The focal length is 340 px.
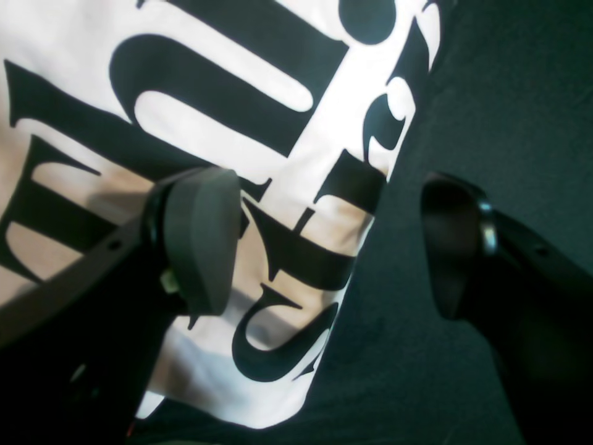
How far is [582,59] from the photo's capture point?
6.42 inches

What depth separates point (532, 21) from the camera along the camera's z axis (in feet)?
0.506

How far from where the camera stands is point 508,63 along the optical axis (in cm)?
15.7

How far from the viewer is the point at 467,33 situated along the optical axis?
15.1cm

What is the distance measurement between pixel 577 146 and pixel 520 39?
0.069m

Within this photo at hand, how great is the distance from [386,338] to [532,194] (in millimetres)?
114

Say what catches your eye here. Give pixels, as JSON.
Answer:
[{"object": "T-shirt", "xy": [314, 111]}]

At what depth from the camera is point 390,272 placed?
0.174 meters

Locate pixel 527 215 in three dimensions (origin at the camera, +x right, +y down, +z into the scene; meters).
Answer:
(0.131, -0.004, 0.180)

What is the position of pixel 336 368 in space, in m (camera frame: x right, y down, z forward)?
(0.022, 0.079, 0.183)

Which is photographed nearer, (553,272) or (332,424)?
(553,272)

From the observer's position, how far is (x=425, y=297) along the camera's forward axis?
0.182 m

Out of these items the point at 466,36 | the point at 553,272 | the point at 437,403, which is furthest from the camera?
the point at 437,403

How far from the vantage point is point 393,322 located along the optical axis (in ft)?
0.597

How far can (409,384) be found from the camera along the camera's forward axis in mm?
195

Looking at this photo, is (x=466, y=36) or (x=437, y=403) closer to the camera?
(x=466, y=36)

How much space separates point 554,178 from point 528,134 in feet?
0.107
